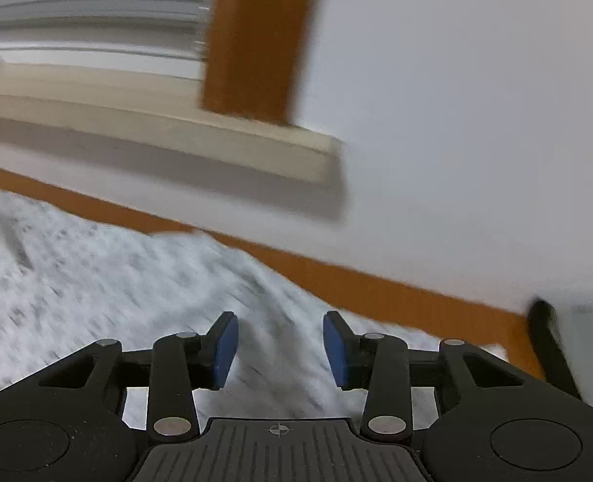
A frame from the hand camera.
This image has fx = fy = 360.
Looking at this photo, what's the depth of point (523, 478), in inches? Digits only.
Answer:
1.6
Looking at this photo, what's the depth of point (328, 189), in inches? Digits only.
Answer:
11.5
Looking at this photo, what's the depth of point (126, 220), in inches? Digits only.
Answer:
12.5
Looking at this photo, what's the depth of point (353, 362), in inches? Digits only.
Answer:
3.6
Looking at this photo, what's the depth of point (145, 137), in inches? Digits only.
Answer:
9.8
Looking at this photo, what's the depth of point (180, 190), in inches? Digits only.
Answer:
12.2
